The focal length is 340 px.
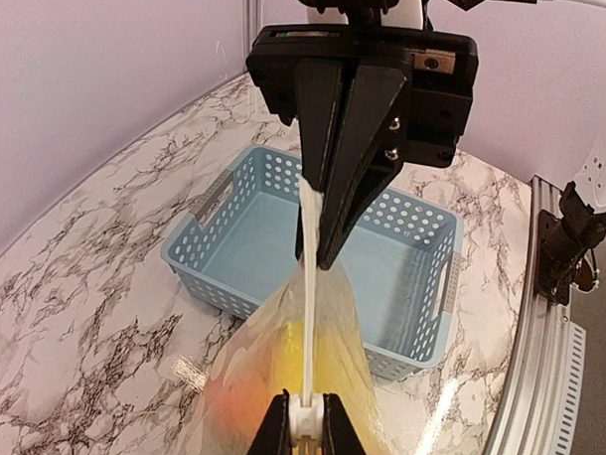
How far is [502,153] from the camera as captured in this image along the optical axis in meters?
0.621

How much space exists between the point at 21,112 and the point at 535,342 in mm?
808

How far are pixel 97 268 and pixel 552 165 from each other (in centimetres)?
84.4

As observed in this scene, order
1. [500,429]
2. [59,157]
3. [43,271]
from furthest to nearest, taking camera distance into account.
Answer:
[59,157], [43,271], [500,429]

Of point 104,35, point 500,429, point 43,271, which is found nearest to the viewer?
point 500,429

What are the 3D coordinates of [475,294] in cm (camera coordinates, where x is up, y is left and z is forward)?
(-9.1, -23.6, 41.2)

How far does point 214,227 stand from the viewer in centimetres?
40.0

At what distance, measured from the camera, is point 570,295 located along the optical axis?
0.412 meters

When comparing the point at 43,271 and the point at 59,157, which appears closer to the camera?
the point at 43,271

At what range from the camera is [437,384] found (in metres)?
0.331

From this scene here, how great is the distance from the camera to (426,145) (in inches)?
6.13

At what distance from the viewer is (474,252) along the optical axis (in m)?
0.458

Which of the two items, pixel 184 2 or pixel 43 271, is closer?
pixel 43 271

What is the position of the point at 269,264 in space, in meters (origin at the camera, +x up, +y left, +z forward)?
(-0.047, 0.042, 0.418)

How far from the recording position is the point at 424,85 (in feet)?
0.441

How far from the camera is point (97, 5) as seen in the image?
38.2 centimetres

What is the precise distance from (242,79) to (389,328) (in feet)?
2.106

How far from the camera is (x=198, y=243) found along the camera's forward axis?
37.6cm

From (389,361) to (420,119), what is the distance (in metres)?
0.216

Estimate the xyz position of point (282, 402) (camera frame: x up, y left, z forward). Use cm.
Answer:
(-4.8, 0.6, 8.4)

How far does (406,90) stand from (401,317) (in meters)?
0.319

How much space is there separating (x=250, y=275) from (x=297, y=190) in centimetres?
13.8

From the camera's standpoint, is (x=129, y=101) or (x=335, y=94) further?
(x=129, y=101)
